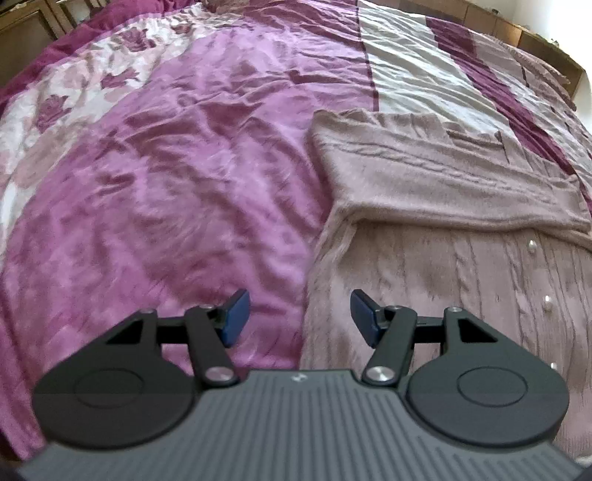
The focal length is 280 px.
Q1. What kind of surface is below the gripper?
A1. It is a bed with a rumpled purple and white patterned cover.

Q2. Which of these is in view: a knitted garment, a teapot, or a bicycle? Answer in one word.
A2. Garment

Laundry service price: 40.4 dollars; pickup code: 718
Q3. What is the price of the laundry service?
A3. The laundry service costs 40.4 dollars.

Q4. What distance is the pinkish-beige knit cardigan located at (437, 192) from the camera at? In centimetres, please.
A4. 24.7

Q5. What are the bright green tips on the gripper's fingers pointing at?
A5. The tips of the gripper's fingers are blue, not green, and they point toward the bed and the clothing on it.

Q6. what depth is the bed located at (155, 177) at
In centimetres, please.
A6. 25.3

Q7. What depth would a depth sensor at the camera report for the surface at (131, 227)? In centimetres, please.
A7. 21.2

